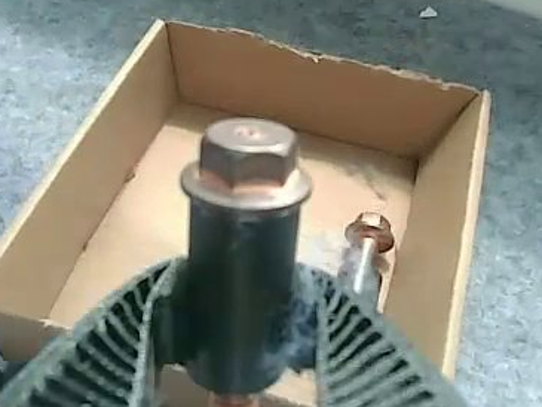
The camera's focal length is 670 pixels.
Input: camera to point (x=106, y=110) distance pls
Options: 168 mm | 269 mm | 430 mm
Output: 269 mm
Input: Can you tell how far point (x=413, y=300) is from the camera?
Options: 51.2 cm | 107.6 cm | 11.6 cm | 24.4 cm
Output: 24.4 cm
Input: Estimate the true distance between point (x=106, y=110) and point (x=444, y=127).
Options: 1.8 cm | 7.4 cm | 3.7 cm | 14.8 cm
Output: 14.8 cm
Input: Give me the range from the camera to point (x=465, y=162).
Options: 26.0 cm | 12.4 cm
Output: 26.0 cm
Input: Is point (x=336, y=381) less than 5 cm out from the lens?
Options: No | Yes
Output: No
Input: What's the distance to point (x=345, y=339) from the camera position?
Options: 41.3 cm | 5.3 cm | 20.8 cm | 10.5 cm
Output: 10.5 cm
